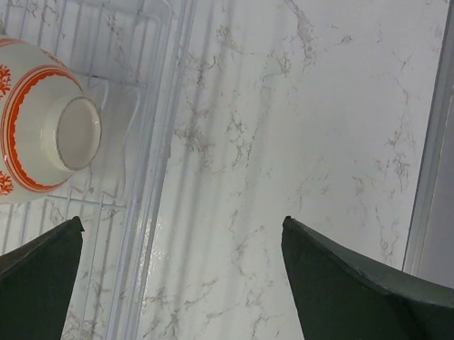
> Suppose the white bowl near <14, 123> doesn't move. Would the dish rack near <115, 19> have to travel farther from the camera or closer to the camera to reach it?
closer
> Moving the dish rack near <115, 19> horizontally to reach the white bowl near <14, 123>: right or left?
left
> vertically in the picture, does the white bowl near <14, 123> go down or up to reach the dish rack near <115, 19>?
up
